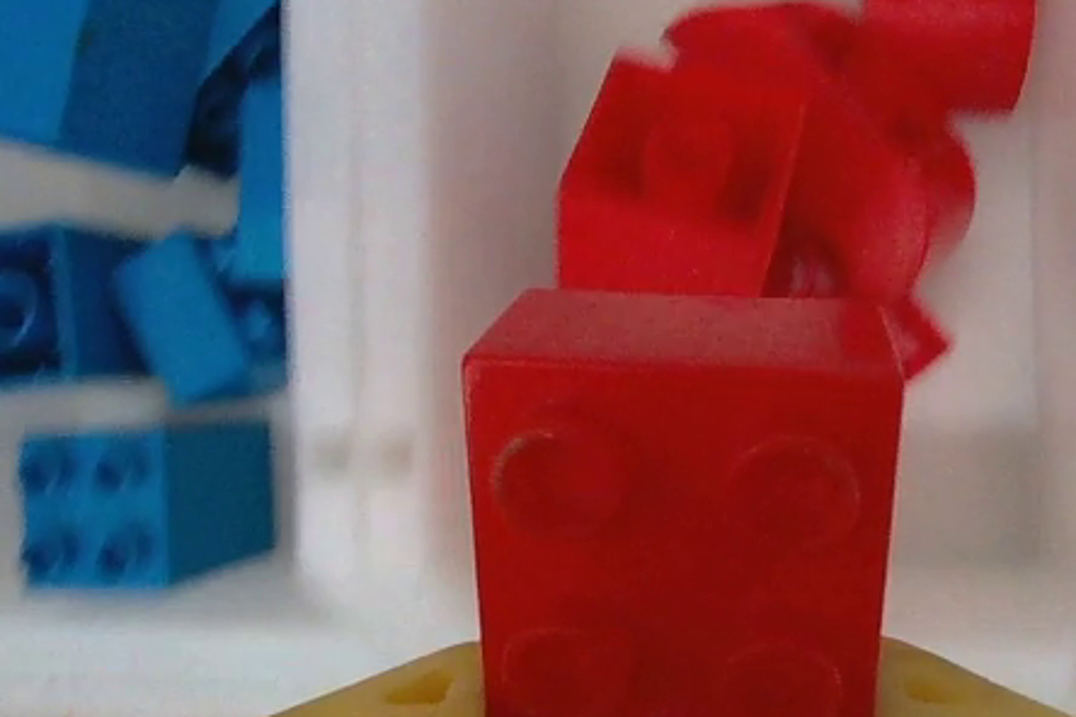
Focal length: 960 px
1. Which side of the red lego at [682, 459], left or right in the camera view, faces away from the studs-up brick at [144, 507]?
right
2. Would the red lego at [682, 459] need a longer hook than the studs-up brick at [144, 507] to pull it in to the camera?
no
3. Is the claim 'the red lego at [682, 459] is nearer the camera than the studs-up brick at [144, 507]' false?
no
